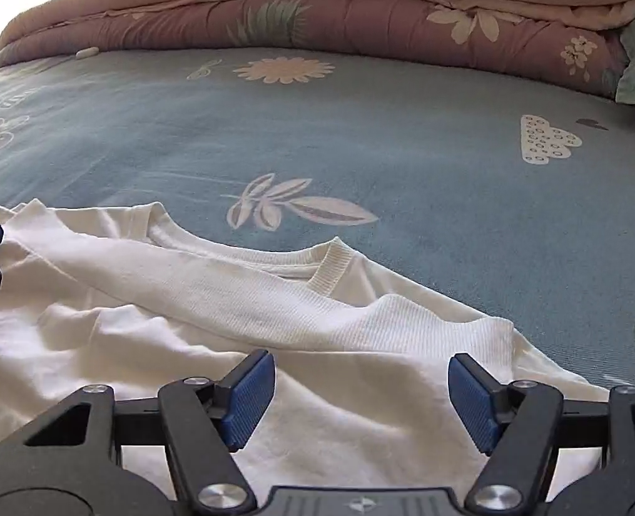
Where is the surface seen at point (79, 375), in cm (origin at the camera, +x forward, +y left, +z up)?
(21.1, 12.2, -5.9)

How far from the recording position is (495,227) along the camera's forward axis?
1.022ft

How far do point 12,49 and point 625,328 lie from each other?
1.57 m

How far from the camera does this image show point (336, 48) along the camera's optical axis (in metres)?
0.74

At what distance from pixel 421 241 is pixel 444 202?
5.5cm

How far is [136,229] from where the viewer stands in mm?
324

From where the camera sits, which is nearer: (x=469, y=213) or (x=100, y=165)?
(x=469, y=213)

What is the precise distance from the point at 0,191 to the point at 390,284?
16.37 inches

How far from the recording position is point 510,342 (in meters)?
0.21

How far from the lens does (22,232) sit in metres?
0.30

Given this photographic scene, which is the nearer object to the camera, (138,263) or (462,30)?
(138,263)

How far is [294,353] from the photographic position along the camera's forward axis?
20.6 cm

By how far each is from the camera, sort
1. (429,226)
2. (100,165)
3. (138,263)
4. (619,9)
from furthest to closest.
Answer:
(619,9), (100,165), (429,226), (138,263)

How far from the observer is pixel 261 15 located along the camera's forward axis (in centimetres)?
76.6

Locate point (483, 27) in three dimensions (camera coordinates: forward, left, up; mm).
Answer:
(632, -252, 362)

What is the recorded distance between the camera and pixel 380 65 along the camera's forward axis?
0.67m

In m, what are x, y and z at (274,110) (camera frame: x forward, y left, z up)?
(0.518, 0.051, 0.169)

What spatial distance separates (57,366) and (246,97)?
43.6cm

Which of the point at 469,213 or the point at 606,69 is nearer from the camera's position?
the point at 469,213

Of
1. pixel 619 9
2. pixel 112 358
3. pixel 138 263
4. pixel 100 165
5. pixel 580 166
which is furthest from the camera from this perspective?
pixel 619 9

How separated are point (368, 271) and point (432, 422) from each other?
111 millimetres

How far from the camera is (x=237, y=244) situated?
314mm

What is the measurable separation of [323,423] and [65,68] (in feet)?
3.25
